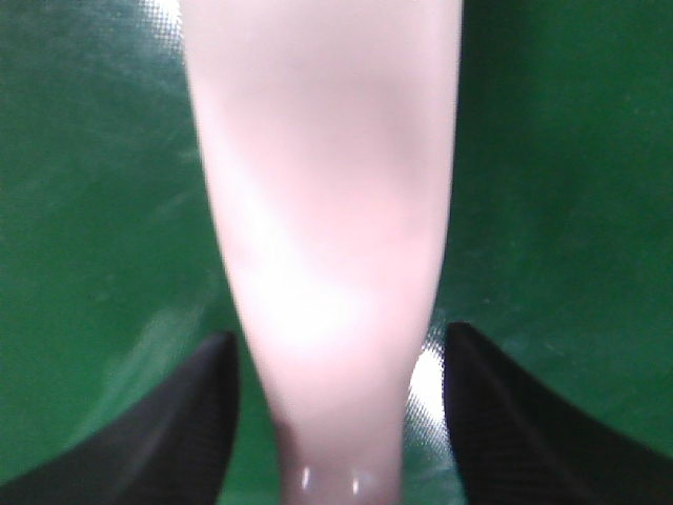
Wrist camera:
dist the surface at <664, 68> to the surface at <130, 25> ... 5 inches.
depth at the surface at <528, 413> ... 3 inches.
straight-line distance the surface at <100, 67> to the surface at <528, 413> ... 5 inches.
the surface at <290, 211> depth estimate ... 3 inches.
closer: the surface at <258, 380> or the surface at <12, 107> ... The surface at <12, 107>.
